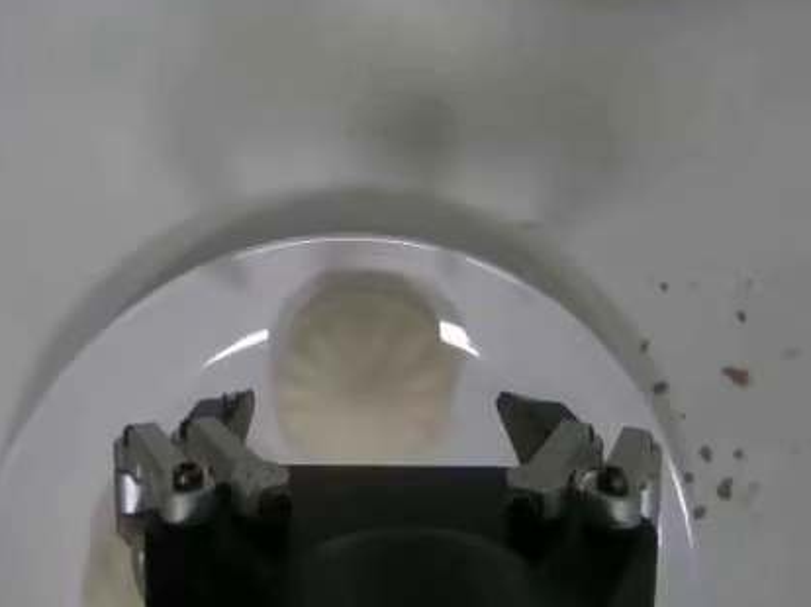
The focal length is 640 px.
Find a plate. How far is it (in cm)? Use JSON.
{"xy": [69, 439], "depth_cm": 27.7}
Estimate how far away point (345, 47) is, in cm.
30.9
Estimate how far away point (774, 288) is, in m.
0.321
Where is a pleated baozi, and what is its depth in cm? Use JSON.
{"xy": [361, 363], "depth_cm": 29.4}
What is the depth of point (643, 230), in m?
0.318
